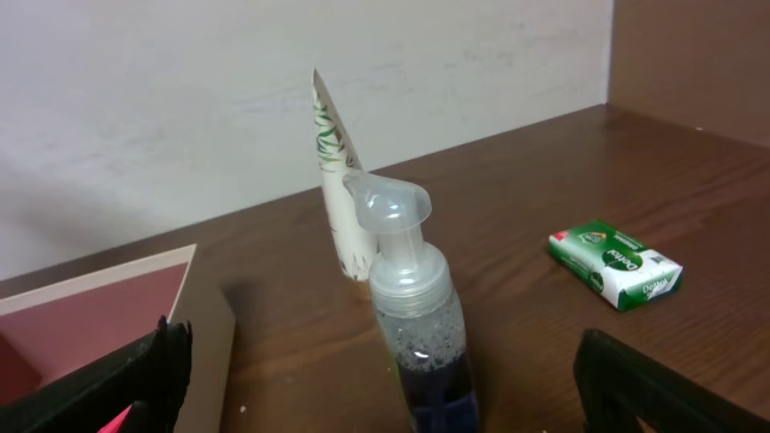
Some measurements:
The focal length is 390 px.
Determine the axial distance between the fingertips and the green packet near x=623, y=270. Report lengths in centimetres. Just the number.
18.2
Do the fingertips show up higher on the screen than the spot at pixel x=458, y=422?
Yes.
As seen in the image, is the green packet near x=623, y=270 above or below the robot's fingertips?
Above.
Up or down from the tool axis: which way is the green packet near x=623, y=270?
down
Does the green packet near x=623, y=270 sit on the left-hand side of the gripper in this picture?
No.
